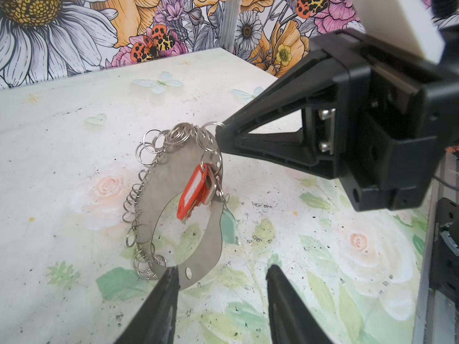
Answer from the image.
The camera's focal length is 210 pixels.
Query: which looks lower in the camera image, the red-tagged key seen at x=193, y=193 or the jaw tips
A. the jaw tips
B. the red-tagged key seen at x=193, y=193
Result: A
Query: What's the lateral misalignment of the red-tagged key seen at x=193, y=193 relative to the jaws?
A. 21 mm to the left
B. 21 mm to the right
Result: A
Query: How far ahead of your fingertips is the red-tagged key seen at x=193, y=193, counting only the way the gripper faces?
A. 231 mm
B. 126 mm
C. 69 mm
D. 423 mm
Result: C
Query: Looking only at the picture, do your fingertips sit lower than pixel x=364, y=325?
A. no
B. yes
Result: A
